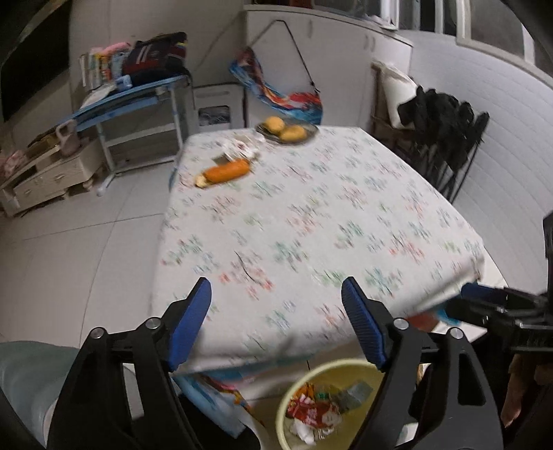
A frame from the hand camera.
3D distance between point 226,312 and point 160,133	1514 mm
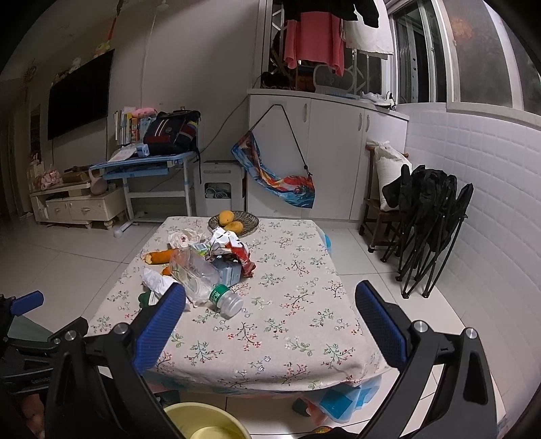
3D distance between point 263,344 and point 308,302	123 mm
